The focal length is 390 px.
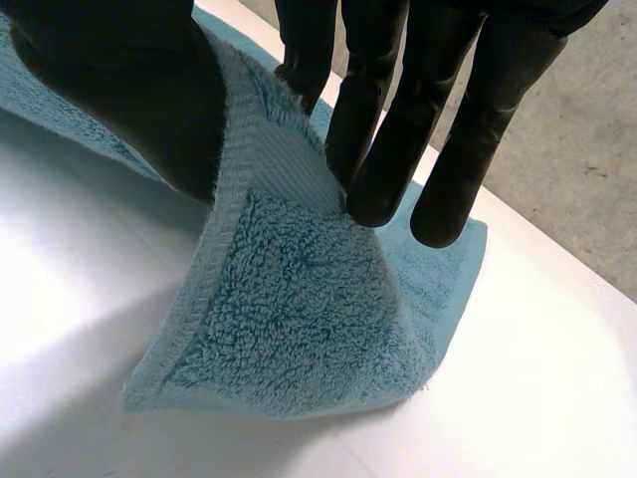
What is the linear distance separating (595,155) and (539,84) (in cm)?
12.6

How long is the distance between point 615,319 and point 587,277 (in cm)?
8.3

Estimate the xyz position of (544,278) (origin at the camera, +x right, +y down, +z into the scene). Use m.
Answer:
(0.260, 0.048, 0.440)

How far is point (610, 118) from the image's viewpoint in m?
0.517

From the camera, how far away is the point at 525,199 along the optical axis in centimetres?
59.7

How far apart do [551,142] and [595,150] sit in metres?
0.055

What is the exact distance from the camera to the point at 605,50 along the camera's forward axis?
0.499 meters

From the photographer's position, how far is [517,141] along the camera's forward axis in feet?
1.898

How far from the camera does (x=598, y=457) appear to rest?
0.835ft

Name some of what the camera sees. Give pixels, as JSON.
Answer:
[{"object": "towel", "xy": [299, 329]}]

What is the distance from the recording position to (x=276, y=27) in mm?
704

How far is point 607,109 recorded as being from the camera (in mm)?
516

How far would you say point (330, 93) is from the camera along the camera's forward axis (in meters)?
0.580

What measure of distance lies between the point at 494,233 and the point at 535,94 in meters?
0.231

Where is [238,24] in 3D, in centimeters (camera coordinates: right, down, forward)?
(-12.1, -33.4, 61.5)
